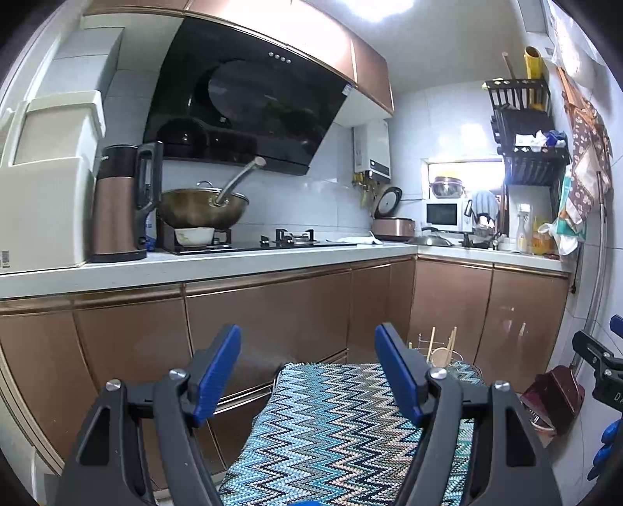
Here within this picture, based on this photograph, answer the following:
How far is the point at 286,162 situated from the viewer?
1173 millimetres

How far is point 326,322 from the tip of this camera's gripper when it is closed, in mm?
663

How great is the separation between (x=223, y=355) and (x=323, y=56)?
1.244 metres

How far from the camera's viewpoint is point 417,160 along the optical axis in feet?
5.496

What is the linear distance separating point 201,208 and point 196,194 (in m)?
0.047

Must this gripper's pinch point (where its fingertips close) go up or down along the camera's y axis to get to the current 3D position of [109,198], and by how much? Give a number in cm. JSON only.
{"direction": "up", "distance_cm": 16.7}

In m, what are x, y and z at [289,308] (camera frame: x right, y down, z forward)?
(-0.053, 0.130, 0.656)

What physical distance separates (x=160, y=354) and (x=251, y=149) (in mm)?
926

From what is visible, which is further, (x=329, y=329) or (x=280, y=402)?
(x=329, y=329)

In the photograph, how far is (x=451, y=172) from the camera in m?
1.542

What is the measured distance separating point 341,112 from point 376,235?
910 mm

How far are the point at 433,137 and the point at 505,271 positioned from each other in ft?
4.106

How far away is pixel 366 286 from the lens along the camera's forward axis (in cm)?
90.5

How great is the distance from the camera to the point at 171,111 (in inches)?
25.34

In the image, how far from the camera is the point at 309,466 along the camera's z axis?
308 millimetres

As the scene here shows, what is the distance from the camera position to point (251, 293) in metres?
0.567

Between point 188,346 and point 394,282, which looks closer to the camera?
point 188,346

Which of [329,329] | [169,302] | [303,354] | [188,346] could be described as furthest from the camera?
[329,329]

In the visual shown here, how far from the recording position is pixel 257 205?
1.177 m

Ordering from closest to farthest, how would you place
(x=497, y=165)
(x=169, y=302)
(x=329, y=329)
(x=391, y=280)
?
(x=169, y=302) < (x=329, y=329) < (x=391, y=280) < (x=497, y=165)

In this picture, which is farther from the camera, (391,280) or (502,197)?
(502,197)

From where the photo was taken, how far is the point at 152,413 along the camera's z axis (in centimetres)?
6.5

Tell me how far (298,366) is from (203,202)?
0.546 metres

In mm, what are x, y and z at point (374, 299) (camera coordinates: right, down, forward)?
(274, 157, 962)

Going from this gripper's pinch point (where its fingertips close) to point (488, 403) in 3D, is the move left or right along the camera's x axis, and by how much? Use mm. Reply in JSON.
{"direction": "right", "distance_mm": 71}

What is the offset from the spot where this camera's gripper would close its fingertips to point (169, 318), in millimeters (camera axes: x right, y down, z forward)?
(-292, 84, 301)

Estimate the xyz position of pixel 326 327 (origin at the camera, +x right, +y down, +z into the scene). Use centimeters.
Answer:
(6.1, 21.9, 77.7)
